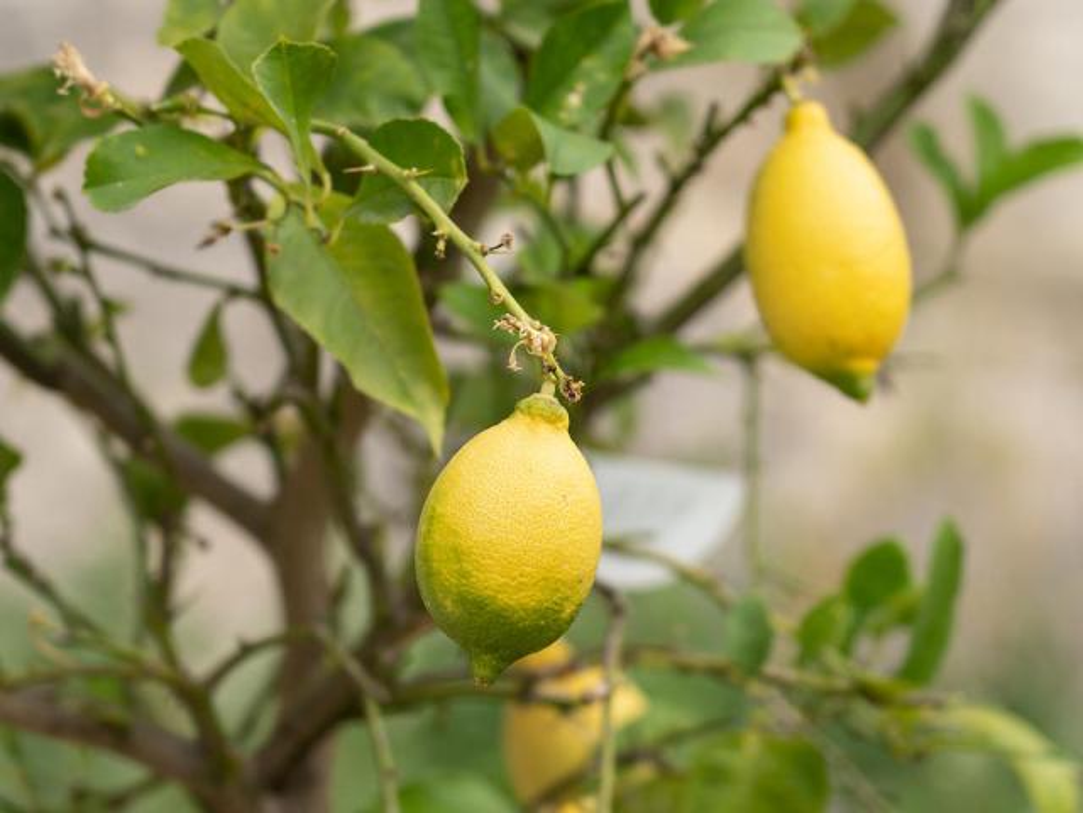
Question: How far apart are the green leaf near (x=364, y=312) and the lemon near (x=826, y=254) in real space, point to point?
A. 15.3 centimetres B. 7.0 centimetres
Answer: A

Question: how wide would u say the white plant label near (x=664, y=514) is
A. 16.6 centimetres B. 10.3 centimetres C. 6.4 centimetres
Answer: C

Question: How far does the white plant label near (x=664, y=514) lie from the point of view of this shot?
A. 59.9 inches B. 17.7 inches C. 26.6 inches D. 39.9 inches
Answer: D

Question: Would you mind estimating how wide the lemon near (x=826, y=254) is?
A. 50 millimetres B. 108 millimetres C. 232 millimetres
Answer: A

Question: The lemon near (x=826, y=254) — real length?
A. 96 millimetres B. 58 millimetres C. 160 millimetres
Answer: A

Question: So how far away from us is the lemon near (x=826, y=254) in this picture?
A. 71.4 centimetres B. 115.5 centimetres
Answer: A

